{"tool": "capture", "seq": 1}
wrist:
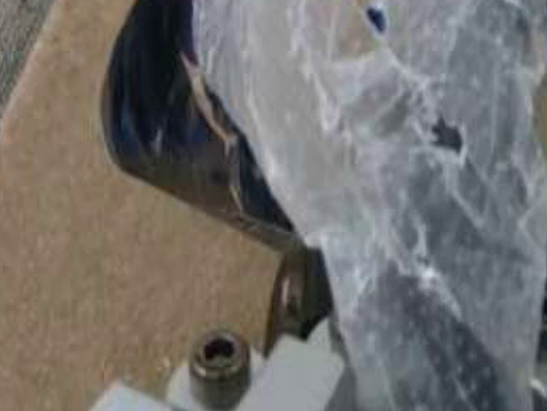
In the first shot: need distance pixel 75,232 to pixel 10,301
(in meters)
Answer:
0.049 metres
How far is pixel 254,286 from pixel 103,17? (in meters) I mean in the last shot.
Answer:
0.183 metres
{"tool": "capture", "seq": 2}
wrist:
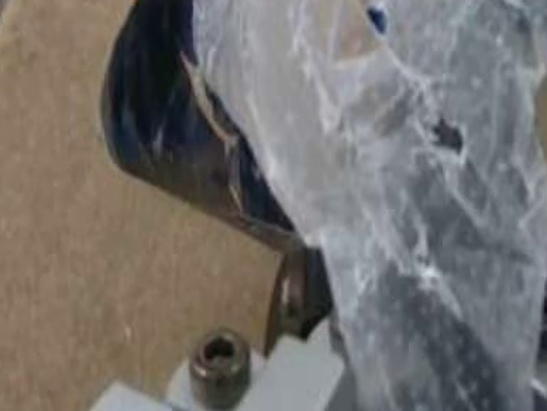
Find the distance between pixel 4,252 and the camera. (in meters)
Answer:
0.473 metres
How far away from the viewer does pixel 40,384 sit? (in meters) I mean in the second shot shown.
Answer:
0.452 metres
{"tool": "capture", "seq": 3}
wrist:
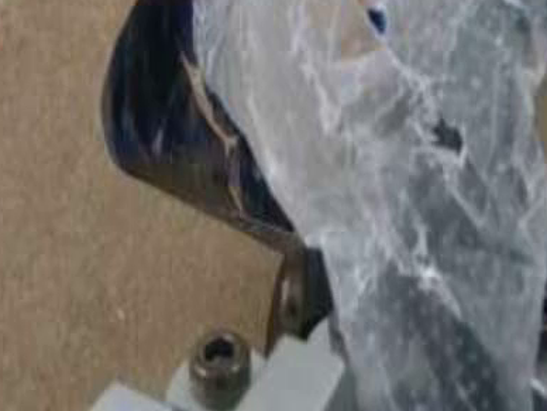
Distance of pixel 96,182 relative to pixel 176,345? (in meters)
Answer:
0.102 metres
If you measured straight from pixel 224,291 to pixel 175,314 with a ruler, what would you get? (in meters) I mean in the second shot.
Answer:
0.034 metres
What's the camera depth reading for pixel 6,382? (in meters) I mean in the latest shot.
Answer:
0.450 metres
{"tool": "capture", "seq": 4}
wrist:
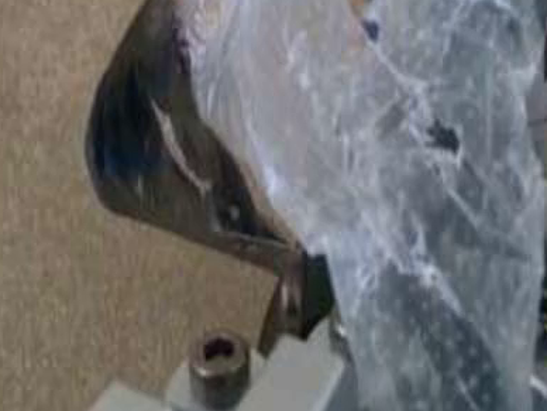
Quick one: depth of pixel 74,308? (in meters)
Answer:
0.431 metres
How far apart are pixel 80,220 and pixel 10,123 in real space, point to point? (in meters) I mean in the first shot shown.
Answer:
0.071 metres
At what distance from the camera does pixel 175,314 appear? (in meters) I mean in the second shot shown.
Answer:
0.469 metres
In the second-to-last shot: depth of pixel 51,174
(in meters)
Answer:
0.487 metres
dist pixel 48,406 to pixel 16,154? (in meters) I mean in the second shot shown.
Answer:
0.131 metres
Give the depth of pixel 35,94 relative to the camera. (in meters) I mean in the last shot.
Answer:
0.466 metres
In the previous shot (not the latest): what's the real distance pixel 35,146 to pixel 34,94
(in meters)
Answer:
0.030 metres
